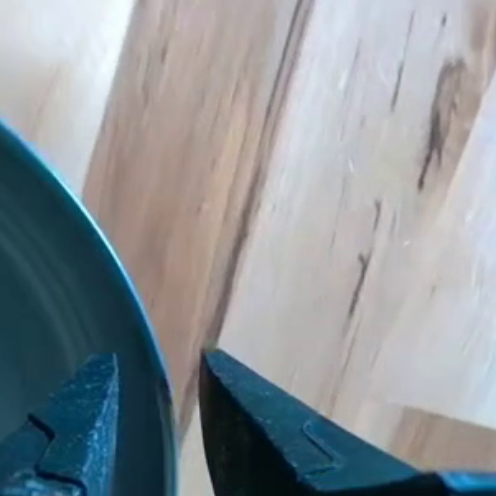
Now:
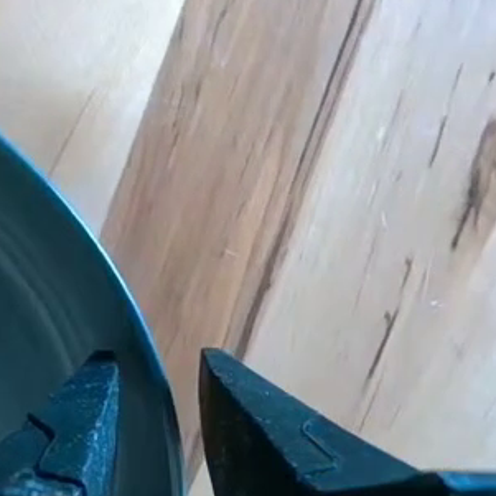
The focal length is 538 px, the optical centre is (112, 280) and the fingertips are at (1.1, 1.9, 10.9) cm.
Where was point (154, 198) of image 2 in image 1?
[128, 161]
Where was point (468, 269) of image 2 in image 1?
[436, 208]
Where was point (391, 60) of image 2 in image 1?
[347, 11]
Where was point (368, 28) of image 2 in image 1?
out of view
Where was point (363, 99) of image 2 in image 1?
[322, 51]
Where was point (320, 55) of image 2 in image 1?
[278, 11]
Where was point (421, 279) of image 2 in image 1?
[391, 220]
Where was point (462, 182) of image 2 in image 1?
[423, 124]
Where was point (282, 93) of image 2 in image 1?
[245, 49]
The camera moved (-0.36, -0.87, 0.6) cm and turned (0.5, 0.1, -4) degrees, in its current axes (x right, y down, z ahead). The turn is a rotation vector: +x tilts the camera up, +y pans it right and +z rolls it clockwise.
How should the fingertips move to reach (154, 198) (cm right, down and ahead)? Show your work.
Same point in image 1: (128, 161)
Lens distortion: small
Corrected for the turn = (128, 161) rotated by (-0.5, -0.1, 4) degrees = (135, 167)
Shift in y = 167 - 198 = -31 px
Pixels from centre = 167 - 280 = -113 px
Depth = (focal length * move down - pixels from centre * move ahead) / shift = (538 * (-0.87) - (-113) * 0.6) / (-31) = (-468.06 - (-67.8)) / (-31) = -400.26 / (-31) = 12.9 cm
Right of the camera = (x - centre x) * depth / focal length = (154 - 112) * 12.9 / 538 = 1.0 cm
Down from the camera = (y - centre y) * depth / focal length = (198 - 280) * 12.9 / 538 = -2.0 cm
Offset = (right, down, depth) - fingertips = (1.0, -2.0, 12.9) - (1.1, 1.9, 10.9) = (-0.1, -3.9, 2.0) cm
Is that point where the fingertips would close? no
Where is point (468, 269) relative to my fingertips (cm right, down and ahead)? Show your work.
Same point in image 1: (436, 208)
Lens distortion: small
Corrected for the turn = (436, 208) rotated by (-0.5, -0.1, 4) degrees = (438, 236)
Shift in y = 236 - 269 = -33 px
Pixels from centre = 236 - 280 = -44 px
Depth = (focal length * move down - pixels from centre * move ahead) / shift = (538 * (-0.87) - (-44) * 0.6) / (-33) = (-468.06 - (-26.4)) / (-33) = -441.66 / (-33) = 13.4 cm
Right of the camera = (x - centre x) * depth / focal length = (468 - 112) * 13.4 / 538 = 8.9 cm
Down from the camera = (y - centre y) * depth / focal length = (269 - 280) * 13.4 / 538 = -0.3 cm
Offset = (right, down, depth) - fingertips = (8.9, -0.3, 13.4) - (1.1, 1.9, 10.9) = (7.8, -2.2, 2.5) cm
Is that point where the fingertips would close? no
